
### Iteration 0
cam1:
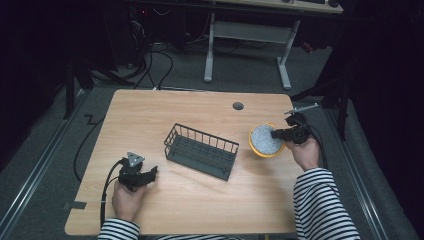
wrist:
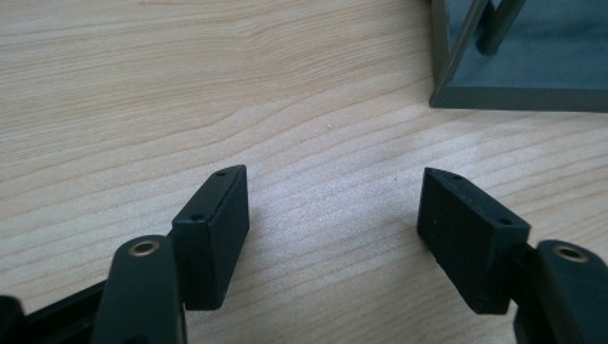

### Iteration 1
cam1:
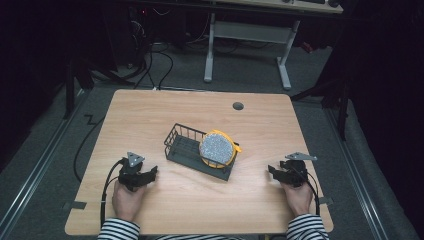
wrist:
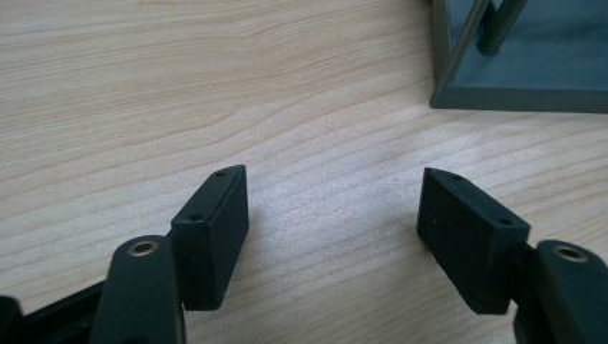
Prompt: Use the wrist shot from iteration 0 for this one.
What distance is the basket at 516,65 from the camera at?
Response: Roughly 126 millimetres

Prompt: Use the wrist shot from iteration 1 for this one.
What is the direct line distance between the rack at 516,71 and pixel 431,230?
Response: Roughly 86 millimetres

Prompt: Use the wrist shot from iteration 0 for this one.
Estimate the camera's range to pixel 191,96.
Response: Roughly 137 millimetres

